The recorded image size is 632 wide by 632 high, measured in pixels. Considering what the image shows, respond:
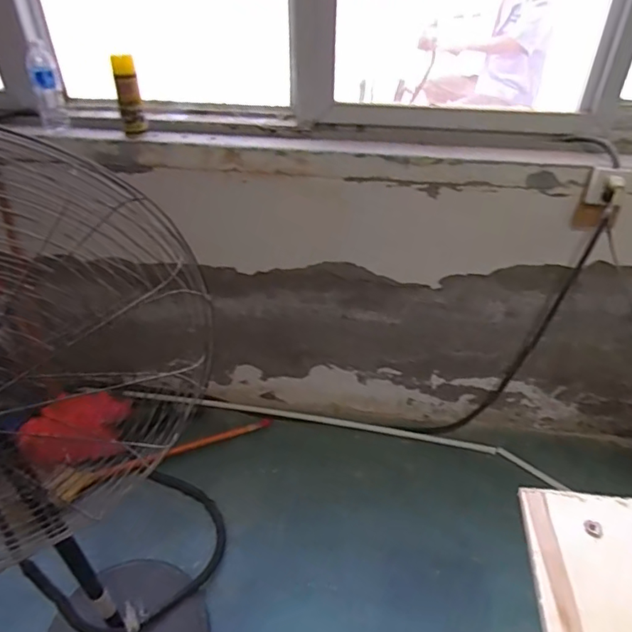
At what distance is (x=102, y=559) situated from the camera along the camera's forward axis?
59.91 inches

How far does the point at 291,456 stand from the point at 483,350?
726 mm

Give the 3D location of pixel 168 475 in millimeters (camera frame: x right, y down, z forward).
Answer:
(-481, 518, 1715)

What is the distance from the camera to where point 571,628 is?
46.6 centimetres

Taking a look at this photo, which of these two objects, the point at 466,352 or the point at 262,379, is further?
the point at 262,379

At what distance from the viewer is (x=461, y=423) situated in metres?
1.79

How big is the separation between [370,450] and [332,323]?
0.47m

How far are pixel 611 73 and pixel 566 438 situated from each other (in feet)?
3.91

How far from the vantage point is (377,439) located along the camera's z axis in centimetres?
185.9

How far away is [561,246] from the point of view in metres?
1.41

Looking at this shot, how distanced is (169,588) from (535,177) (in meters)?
1.45

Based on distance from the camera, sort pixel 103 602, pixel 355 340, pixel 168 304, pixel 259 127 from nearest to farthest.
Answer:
pixel 103 602, pixel 259 127, pixel 168 304, pixel 355 340

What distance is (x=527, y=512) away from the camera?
1.810 feet

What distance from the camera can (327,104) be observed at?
1.39 m

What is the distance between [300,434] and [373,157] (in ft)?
3.25

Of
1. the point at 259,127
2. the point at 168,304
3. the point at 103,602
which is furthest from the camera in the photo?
the point at 168,304

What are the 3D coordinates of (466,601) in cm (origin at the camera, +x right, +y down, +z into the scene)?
(41.4, 78.6, 145.2)

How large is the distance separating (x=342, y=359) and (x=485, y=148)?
0.80 meters

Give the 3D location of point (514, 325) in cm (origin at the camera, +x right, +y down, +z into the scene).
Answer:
(60.5, 3.1, 162.4)

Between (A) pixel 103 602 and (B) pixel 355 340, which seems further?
(B) pixel 355 340

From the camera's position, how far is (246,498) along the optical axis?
1698 millimetres

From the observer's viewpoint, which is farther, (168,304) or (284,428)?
(284,428)

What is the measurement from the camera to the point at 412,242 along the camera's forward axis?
4.799 feet
